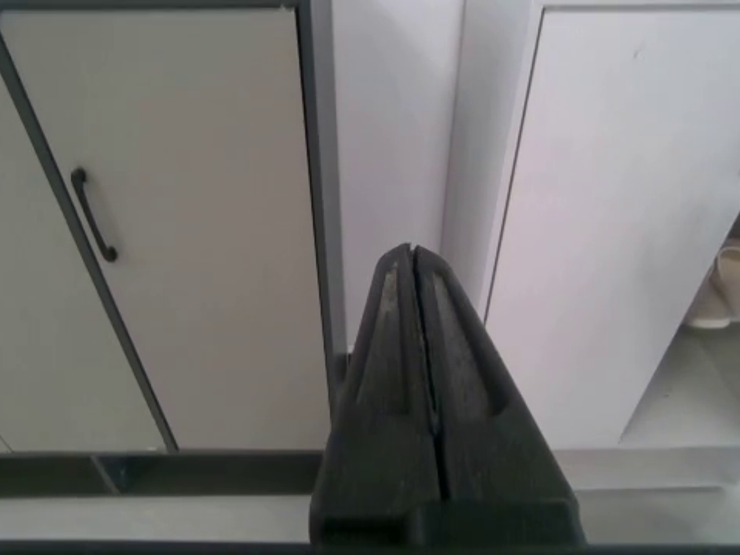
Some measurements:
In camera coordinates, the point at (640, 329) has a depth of 70.7 cm.
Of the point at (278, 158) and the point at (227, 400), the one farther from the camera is the point at (227, 400).
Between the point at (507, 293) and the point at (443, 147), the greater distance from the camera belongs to the point at (443, 147).
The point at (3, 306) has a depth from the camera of 64.4 cm.
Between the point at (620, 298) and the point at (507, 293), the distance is 15.4 cm.
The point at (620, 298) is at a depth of 67.4 cm.
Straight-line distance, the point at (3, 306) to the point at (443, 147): 68.2 cm.
